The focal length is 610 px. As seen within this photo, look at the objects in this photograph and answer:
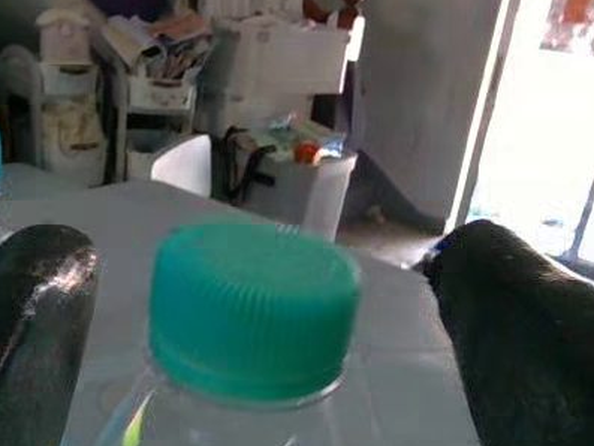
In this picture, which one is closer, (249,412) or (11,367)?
(11,367)

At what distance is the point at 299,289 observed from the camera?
8.2cm

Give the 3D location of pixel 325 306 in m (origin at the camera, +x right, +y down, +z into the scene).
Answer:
(0.004, 0.011, 0.081)

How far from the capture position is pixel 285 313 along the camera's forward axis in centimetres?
7.9

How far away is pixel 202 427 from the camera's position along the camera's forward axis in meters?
0.09

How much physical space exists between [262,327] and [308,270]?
0.039ft

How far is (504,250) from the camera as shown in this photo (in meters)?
0.09

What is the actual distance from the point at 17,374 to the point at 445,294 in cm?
6.6

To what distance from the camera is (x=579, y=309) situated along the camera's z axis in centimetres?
7.6

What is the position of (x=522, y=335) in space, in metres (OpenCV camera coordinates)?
(0.027, 0.014, 0.077)

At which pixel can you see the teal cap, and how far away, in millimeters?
(255, 306), 79 millimeters

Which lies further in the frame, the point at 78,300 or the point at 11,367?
the point at 78,300

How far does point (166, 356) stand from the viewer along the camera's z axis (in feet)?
0.28

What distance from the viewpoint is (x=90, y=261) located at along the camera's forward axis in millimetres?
91

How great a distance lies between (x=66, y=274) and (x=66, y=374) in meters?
0.01

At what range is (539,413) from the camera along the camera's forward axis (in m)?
0.07
